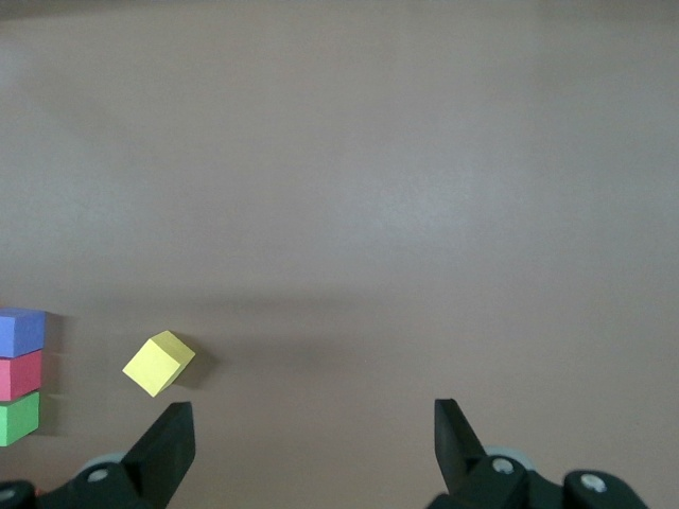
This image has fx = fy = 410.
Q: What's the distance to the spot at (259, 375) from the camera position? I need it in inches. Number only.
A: 25.1
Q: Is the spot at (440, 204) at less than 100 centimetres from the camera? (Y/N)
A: Y.
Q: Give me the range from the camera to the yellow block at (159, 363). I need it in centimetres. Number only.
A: 58.1
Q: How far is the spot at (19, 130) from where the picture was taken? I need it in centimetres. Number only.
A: 63.8
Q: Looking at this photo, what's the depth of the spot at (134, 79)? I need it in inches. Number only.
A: 24.7
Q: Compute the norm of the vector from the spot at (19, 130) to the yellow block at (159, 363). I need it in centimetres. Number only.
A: 43.1
